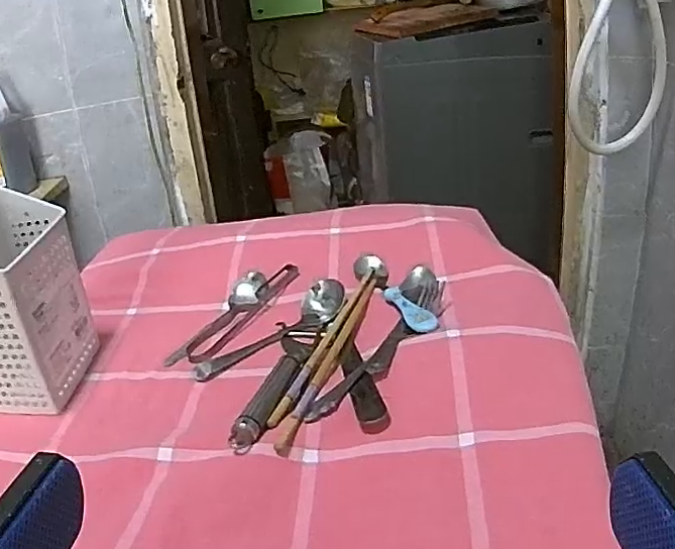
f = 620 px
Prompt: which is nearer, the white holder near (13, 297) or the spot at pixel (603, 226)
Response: the white holder near (13, 297)

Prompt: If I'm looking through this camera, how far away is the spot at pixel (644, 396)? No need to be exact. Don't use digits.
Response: one hundred twelve centimetres

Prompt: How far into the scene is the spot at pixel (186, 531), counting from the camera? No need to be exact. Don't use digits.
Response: thirty-four centimetres

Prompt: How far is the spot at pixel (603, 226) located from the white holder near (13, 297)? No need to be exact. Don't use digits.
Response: one hundred one centimetres

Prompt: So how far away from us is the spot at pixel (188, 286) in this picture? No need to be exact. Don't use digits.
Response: sixty-two centimetres

